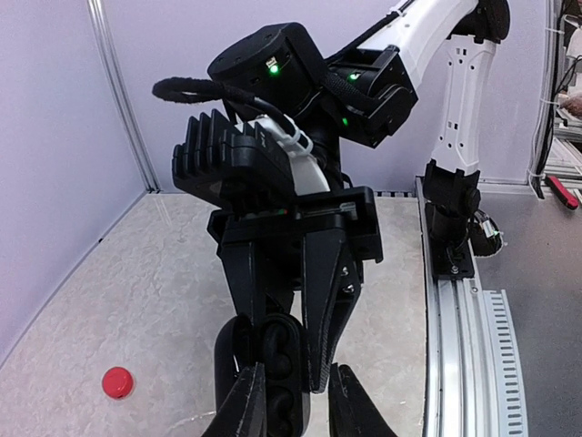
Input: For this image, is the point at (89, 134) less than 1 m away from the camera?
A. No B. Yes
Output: B. Yes
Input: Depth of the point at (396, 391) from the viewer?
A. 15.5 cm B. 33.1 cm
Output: B. 33.1 cm
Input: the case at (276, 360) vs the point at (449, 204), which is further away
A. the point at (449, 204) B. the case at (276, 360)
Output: A. the point at (449, 204)
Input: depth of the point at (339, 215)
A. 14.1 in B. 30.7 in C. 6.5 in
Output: C. 6.5 in
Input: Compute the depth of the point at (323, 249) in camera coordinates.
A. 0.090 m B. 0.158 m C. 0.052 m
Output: B. 0.158 m
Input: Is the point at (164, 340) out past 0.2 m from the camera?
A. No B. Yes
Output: B. Yes
